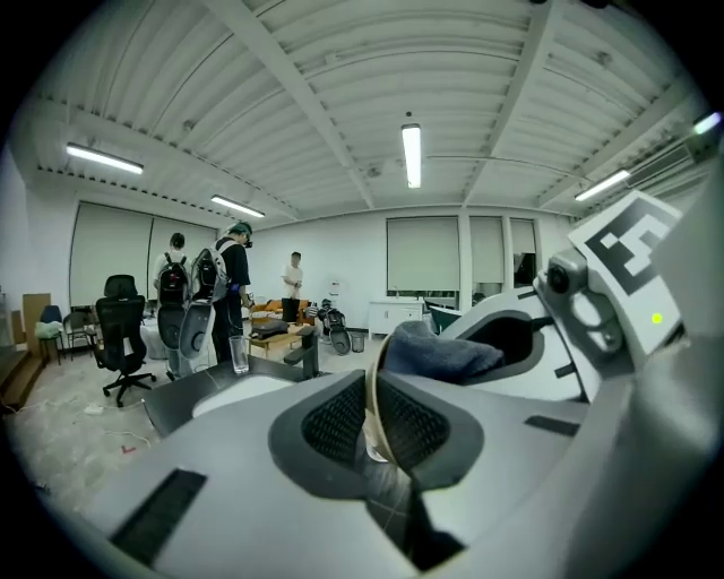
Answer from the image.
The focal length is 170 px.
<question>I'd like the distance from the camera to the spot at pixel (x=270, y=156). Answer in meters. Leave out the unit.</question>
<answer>1.90</answer>
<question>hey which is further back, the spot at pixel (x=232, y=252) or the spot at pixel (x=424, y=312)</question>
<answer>spot at pixel (x=424, y=312)</answer>
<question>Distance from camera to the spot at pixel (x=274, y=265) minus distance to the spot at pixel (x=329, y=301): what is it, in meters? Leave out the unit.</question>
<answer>1.13</answer>
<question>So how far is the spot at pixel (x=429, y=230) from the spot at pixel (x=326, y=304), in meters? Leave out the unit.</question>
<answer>2.69</answer>
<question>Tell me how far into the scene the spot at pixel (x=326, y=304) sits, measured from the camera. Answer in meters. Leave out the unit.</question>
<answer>3.17</answer>
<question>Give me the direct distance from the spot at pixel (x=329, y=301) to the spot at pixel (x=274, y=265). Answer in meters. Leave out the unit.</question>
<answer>2.30</answer>
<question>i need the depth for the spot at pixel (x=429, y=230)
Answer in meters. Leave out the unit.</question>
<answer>3.52</answer>
